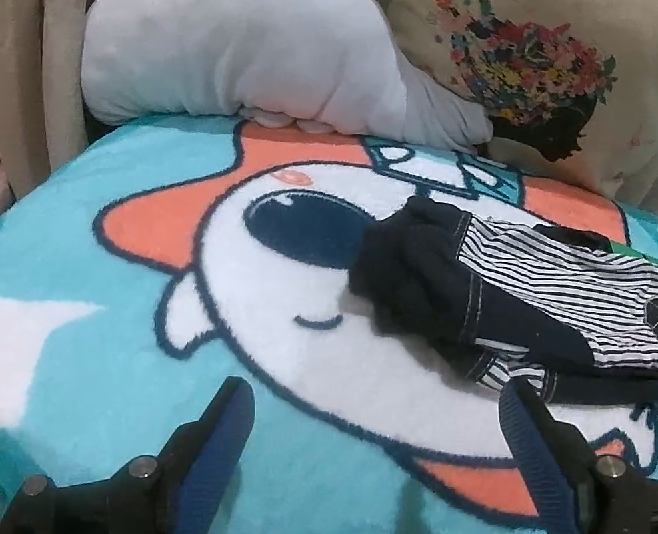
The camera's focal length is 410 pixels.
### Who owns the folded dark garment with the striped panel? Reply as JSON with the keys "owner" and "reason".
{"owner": null, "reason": "The photo doesn't show who owns the garment, so I can't tell."}

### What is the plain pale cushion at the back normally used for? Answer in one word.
Resting

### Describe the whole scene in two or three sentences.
A soft turquoise blanket printed with a large cartoon face in white and orange is spread out under a folded black garment with black-and-white stripes. Behind it are a plain pale cushion and a beige one with a colourful floral print. Two dark gripper fingers reach in from the bottom of the view.

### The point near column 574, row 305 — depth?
24.8 centimeters

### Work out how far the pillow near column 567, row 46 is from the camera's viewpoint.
27.1 centimeters

